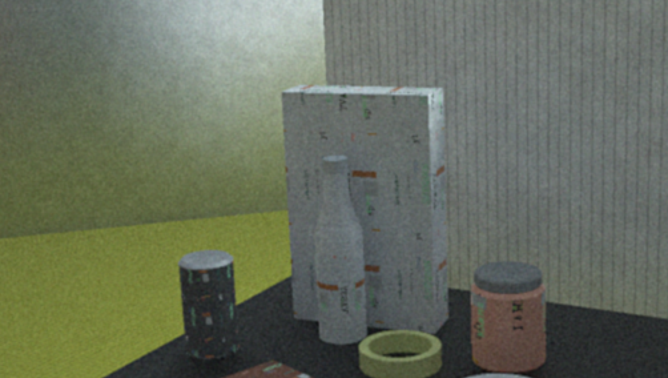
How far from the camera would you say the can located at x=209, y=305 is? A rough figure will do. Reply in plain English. 129 centimeters, roughly.
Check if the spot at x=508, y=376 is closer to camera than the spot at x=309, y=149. Yep.
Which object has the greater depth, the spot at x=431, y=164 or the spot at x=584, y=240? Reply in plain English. The spot at x=584, y=240 is further.
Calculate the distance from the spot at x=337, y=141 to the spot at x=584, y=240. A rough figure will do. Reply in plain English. The distance is about 41 centimeters.
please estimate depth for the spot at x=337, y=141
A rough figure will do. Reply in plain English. It's about 135 centimeters away.
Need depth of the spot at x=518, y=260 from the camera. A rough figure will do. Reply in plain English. 158 centimeters.
